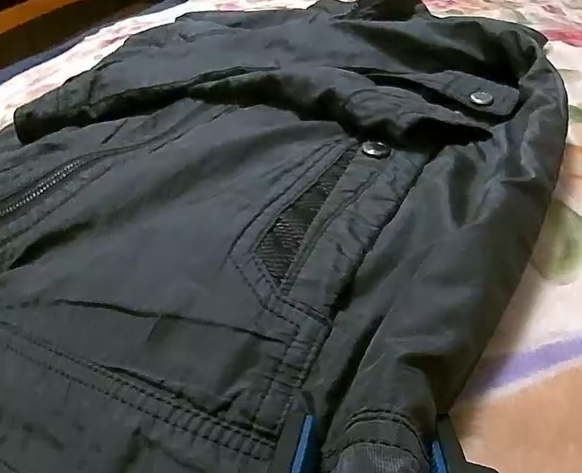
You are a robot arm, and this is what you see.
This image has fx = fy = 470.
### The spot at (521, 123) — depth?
21.1 centimeters

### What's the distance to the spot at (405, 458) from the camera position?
8.7 centimeters

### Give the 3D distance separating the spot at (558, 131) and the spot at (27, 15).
159.8 centimeters

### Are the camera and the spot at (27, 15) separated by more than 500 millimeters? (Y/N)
Y

